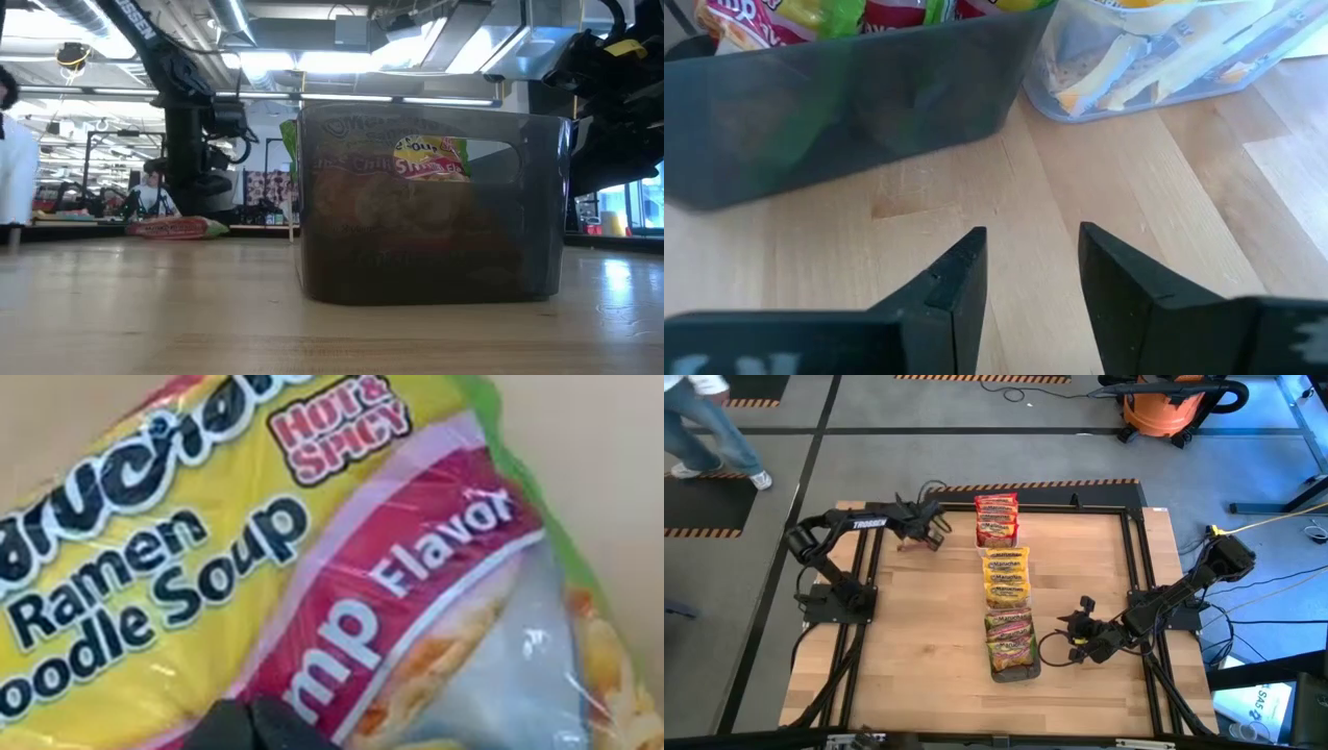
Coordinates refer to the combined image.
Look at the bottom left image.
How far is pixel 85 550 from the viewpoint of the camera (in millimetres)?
107

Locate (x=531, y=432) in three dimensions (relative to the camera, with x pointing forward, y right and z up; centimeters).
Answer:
(14.0, 3.3, 2.2)

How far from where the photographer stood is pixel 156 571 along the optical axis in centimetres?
10.7

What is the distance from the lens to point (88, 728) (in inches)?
4.06

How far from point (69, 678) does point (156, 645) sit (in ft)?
0.045

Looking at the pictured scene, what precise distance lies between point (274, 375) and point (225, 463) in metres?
0.014

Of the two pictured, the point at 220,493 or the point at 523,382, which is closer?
the point at 220,493

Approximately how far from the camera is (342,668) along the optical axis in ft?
0.341

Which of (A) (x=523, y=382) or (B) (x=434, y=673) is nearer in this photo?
(B) (x=434, y=673)

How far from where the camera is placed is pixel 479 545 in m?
0.107

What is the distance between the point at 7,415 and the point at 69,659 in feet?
0.226

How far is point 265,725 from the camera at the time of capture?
0.310ft

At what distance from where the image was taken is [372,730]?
0.103 metres

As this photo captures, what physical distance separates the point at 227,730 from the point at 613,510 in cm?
8.0

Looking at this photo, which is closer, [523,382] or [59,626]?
[59,626]

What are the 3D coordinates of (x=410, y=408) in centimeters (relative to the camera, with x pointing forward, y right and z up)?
(11.1, 1.0, 2.1)

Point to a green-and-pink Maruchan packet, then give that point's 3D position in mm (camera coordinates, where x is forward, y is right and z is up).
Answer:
(189, 588), at (107, -20, -4)

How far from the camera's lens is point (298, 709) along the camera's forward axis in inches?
4.04
